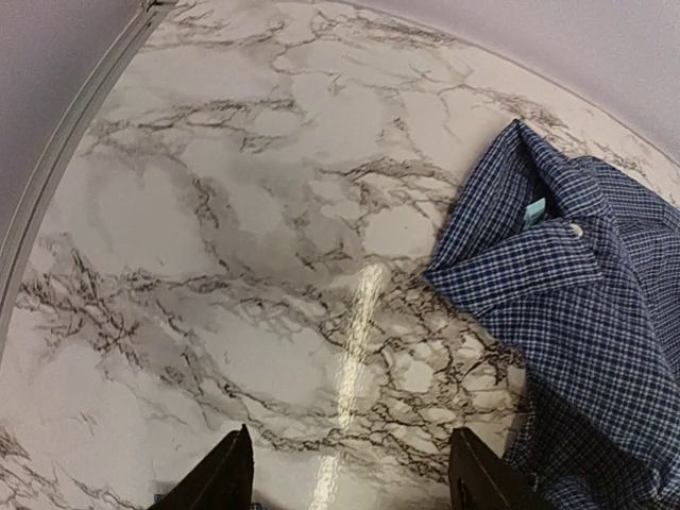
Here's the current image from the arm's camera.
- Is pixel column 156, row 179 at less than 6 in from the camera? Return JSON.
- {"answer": false}
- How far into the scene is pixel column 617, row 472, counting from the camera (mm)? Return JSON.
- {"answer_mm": 157}
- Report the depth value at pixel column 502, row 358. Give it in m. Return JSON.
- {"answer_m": 0.236}
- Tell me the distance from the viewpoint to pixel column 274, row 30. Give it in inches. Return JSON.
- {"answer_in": 11.1}
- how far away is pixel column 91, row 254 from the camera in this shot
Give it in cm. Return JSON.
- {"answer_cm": 20.4}
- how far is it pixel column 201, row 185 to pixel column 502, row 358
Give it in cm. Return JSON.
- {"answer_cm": 24.6}
